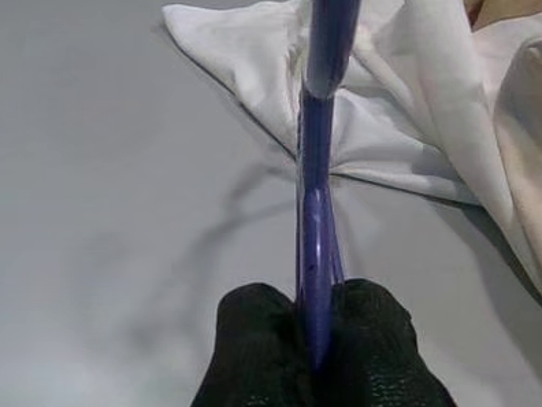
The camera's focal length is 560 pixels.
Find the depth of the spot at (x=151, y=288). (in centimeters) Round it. Around 21 cm
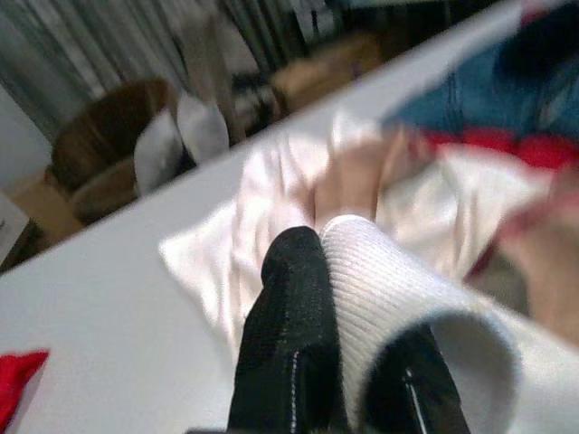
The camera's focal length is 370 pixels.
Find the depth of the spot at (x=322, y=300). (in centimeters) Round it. Around 6 cm
